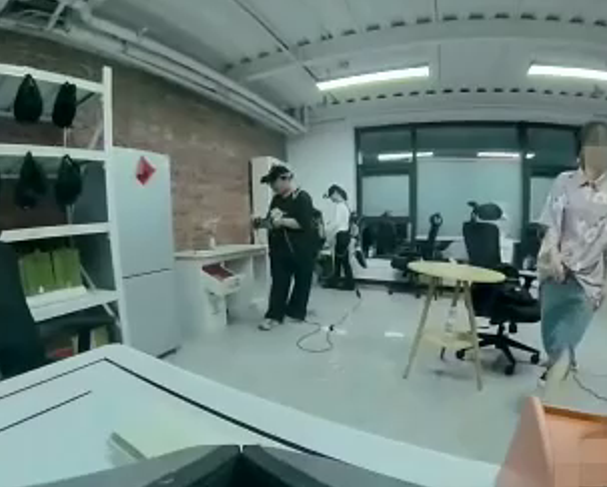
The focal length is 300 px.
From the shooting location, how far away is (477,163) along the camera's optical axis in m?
4.38

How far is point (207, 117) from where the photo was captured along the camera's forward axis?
3401 mm

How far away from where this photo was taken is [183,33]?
2.59m

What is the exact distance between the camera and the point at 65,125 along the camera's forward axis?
4.257 feet

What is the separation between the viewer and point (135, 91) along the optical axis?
2447 millimetres

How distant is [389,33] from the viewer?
2.73 m

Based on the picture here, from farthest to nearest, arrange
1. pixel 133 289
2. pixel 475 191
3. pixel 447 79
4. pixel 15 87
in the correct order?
pixel 475 191, pixel 447 79, pixel 133 289, pixel 15 87

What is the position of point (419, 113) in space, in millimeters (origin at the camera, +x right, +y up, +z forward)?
(1799, 2009, 4568)

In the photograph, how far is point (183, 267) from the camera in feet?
8.21

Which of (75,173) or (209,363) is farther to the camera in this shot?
(209,363)

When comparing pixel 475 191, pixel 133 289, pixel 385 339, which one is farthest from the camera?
pixel 475 191

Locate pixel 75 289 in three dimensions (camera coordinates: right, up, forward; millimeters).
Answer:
(-1344, -234, 1459)

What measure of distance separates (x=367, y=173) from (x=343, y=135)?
726 mm

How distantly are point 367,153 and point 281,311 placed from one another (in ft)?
10.67

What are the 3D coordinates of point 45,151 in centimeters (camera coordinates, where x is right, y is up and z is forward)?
(-126.5, 52.8, 118.8)

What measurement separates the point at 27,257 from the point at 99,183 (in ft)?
2.05

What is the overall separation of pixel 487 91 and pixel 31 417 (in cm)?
530.7

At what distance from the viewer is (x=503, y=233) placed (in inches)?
167.45

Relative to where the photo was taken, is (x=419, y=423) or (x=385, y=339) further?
(x=385, y=339)

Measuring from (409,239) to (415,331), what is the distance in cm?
234.7

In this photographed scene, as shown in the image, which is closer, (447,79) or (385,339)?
(385,339)

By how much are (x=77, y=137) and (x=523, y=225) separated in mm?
5437

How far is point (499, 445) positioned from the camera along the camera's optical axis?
116.5cm
